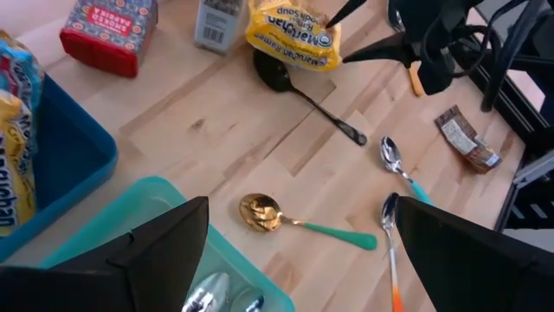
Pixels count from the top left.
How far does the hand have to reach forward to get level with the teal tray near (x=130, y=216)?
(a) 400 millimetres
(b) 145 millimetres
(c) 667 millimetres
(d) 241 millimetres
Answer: (b)
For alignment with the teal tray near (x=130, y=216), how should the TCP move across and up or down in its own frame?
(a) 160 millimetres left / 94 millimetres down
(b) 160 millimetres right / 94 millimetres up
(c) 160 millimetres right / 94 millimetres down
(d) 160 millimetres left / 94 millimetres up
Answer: (a)
